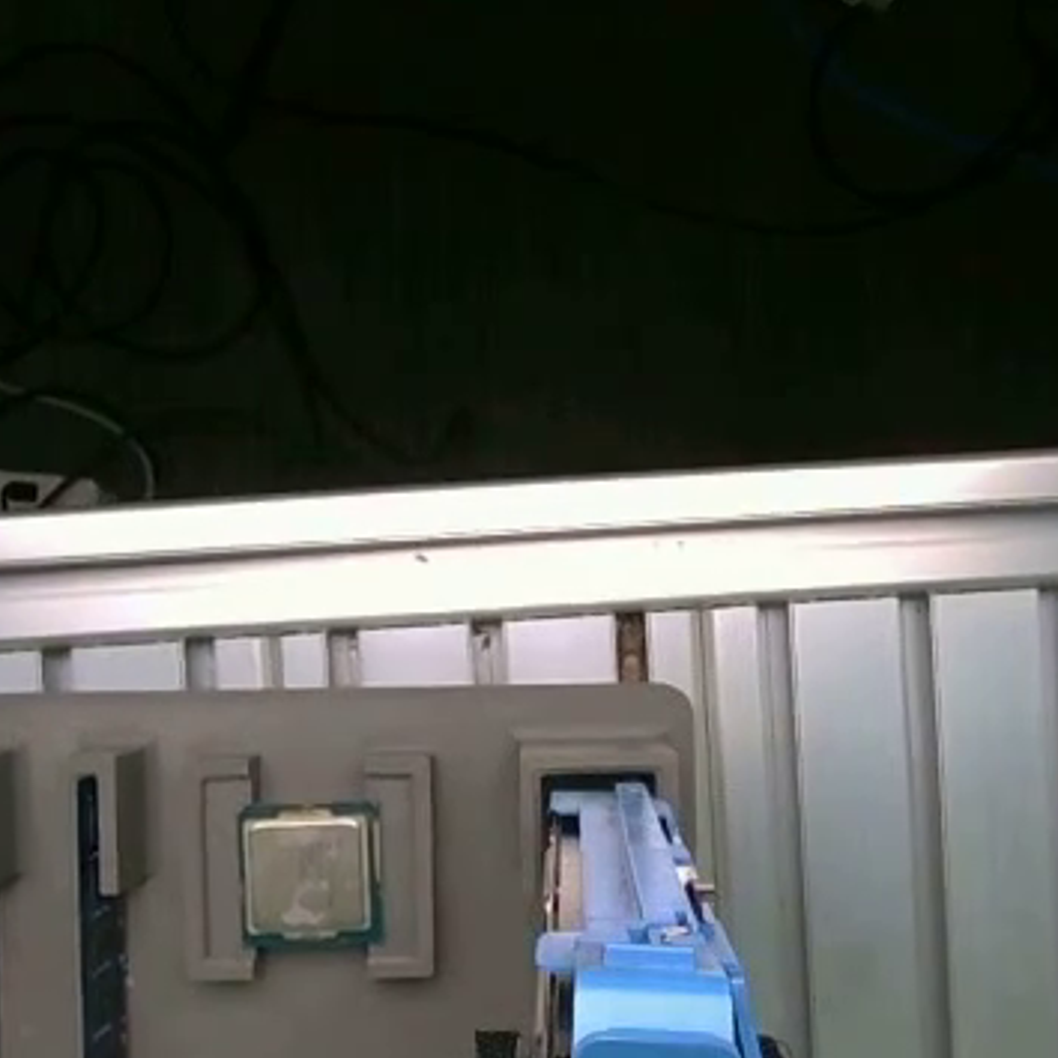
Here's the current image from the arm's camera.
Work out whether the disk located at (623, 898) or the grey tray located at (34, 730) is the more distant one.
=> The farther one is the grey tray.
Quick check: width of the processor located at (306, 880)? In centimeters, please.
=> 4 cm, roughly.
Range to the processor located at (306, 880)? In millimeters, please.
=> Its depth is about 310 mm.
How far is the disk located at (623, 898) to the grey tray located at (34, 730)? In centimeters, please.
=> Roughly 21 cm in a straight line.
